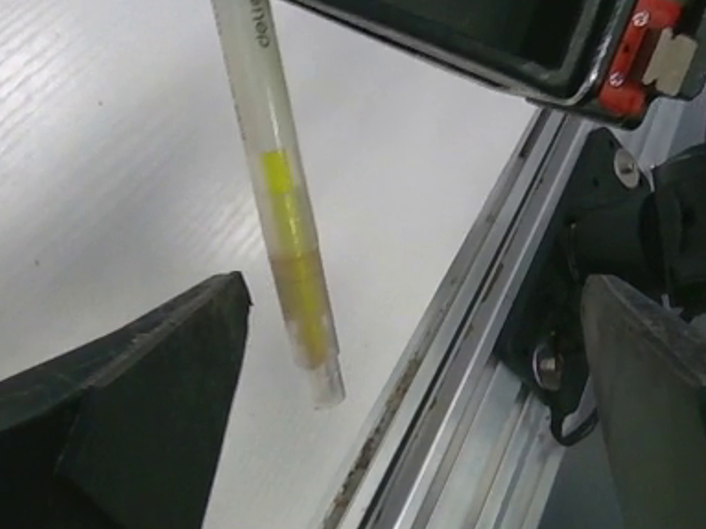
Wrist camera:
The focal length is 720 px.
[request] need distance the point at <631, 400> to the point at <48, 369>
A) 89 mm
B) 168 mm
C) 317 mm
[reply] A)
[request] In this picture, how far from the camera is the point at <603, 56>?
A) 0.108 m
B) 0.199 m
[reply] A)
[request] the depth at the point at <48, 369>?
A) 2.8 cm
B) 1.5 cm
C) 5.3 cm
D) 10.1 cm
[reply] D)
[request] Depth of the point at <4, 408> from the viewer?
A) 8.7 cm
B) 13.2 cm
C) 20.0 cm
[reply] A)
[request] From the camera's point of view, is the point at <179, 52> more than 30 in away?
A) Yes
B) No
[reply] B)
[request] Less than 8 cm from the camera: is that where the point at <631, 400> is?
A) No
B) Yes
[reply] A)
